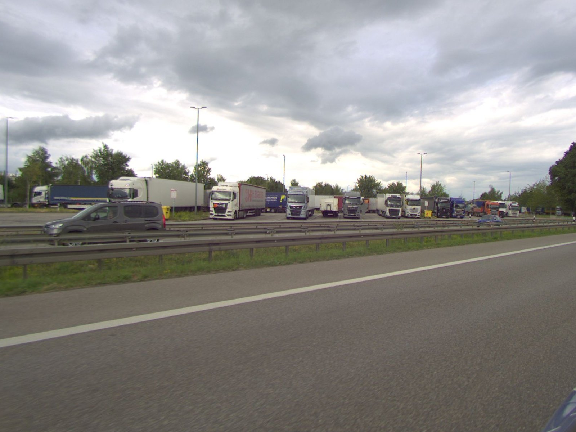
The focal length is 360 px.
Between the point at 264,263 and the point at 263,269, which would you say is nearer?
the point at 263,269

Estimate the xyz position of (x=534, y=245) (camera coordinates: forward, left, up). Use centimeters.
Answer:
(1606, -1129, -129)

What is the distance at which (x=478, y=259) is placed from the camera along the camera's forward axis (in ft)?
36.3

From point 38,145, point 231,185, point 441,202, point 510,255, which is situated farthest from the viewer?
point 38,145

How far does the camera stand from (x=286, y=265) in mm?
9729

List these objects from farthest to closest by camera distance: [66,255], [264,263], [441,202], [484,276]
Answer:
[441,202]
[264,263]
[484,276]
[66,255]

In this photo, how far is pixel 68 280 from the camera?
23.6 feet

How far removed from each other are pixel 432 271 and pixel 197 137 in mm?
36132

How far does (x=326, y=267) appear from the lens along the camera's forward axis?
9.48 meters

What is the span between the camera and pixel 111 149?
239ft

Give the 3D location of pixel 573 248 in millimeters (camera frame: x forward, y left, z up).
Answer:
(14518, -11861, -1300)

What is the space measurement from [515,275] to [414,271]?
7.65 feet

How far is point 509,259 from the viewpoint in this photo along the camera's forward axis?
1118 centimetres

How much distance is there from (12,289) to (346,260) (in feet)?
26.1

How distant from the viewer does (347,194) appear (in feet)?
170

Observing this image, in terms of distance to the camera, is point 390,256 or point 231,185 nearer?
point 390,256

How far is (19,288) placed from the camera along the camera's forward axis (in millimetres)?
6629

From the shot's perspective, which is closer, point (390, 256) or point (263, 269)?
point (263, 269)

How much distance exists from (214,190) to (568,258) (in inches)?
1236

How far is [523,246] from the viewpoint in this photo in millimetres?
15396

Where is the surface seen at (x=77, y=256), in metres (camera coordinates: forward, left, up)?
(7.49, 4.32, -0.80)

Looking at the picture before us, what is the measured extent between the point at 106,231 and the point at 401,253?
10.1 m

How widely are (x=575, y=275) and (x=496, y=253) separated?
4438 millimetres
